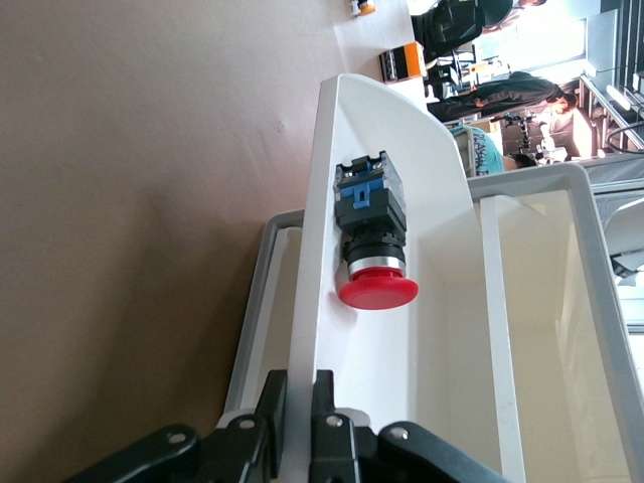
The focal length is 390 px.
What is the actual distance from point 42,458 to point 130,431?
0.05m

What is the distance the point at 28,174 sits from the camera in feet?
0.68

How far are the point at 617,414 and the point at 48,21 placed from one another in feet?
1.31

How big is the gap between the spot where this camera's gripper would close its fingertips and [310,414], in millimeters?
25

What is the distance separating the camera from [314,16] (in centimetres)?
56.4

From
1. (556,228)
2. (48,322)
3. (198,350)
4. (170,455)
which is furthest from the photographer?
(556,228)

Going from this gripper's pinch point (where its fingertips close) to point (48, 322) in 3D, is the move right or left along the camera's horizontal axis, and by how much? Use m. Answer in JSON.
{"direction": "left", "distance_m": 0.140}

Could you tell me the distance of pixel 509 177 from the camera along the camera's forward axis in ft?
1.05

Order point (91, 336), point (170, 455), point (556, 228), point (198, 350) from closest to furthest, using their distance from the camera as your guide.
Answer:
point (170, 455)
point (91, 336)
point (198, 350)
point (556, 228)

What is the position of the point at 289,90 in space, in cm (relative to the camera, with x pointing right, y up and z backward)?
(-4.4, 19.2, -47.8)

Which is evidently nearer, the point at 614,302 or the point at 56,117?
the point at 56,117

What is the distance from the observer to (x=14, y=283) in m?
0.20

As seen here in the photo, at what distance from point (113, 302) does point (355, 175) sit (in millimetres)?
171

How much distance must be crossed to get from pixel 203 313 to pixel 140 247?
0.259ft

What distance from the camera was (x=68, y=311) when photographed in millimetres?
219

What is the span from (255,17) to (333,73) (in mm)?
217

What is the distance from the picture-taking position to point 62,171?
0.731 feet

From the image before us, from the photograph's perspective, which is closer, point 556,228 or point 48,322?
point 48,322

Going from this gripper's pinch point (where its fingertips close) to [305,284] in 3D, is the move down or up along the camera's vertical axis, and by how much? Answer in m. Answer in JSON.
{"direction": "up", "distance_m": 0.045}

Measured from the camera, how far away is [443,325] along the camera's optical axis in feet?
1.23

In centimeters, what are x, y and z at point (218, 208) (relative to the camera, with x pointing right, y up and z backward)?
(-9.4, 3.3, -34.4)

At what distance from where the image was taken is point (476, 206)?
335 mm

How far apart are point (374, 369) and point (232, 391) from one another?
0.14 metres

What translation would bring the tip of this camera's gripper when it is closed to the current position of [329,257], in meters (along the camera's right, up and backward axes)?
(0.013, 0.056, -0.040)

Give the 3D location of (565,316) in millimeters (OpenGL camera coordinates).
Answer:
(301, -89, -486)

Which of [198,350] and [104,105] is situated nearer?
[104,105]

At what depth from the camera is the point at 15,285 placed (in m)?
0.20
